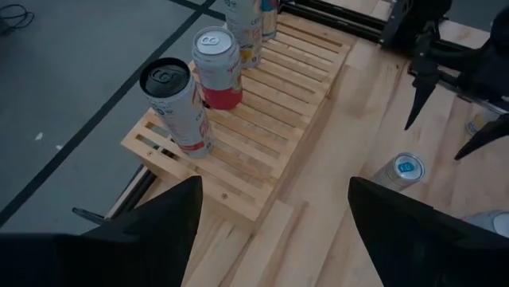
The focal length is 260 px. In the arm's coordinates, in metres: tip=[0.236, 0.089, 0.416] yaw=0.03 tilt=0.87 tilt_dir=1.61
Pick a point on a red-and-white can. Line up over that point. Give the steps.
Red-and-white can: at (216, 57)
Where the gripper would land: (266, 271)
Error right in the image ≈ -0.063 m
Error up in the image ≈ 0.231 m
Image right, in the arm's axes = (cos(yaw), sin(yaw)) = (cos(0.03), sin(0.03)) = (1.000, 0.030)
Image up, in the arm's axes = (-sin(yaw), cos(yaw)) = (-0.030, 1.000)
Move = error right × image right + error up × image up = -0.063 × (1.000, 0.030) + 0.231 × (-0.030, 1.000) = (-0.070, 0.229) m
Goal = tip + move = (0.236, 0.089) + (-0.070, 0.229) = (0.166, 0.318) m
Length of the move = √((-0.070)² + 0.229²) = 0.239 m
Lined up already (within 0.02 m)? 0.239 ≥ 0.02, so no
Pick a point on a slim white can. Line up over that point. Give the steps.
Slim white can: at (242, 13)
Where the gripper would land: (266, 271)
Error right in the image ≈ -0.030 m
Error up in the image ≈ 0.317 m
Image right, in the arm's axes = (cos(yaw), sin(yaw)) = (cos(0.03), sin(0.03)) = (1.000, 0.030)
Image up, in the arm's axes = (-sin(yaw), cos(yaw)) = (-0.030, 1.000)
Move = error right × image right + error up × image up = -0.030 × (1.000, 0.030) + 0.317 × (-0.030, 1.000) = (-0.040, 0.316) m
Goal = tip + move = (0.236, 0.089) + (-0.040, 0.316) = (0.196, 0.405) m
Length of the move = √((-0.040)² + 0.316²) = 0.319 m
Lined up already (within 0.02 m)? 0.319 ≥ 0.02, so no
